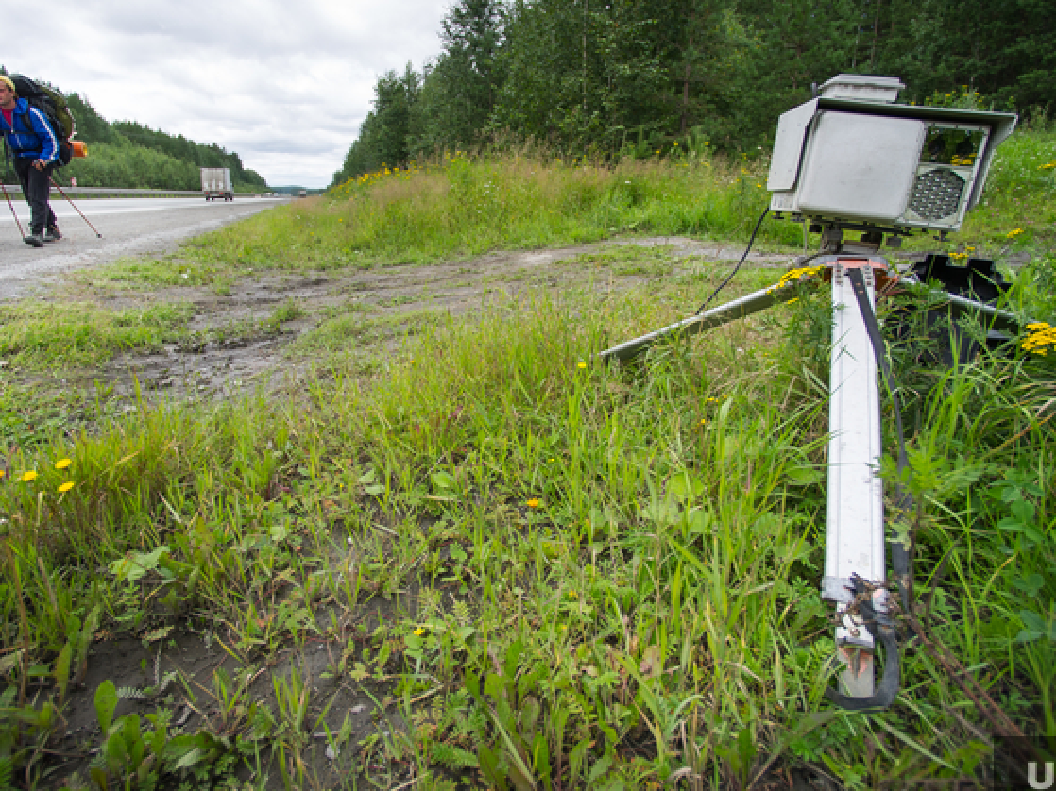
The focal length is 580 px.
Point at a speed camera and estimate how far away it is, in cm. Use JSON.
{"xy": [881, 159], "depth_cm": 106.7}
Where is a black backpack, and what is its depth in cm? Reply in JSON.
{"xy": [50, 112], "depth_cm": 390.0}
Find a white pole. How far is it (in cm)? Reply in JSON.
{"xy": [852, 478], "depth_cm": 85.3}
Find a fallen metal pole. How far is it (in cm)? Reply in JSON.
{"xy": [711, 318], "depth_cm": 130.4}
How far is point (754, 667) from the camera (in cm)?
82.5
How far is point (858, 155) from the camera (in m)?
1.076
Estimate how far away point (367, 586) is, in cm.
100.3
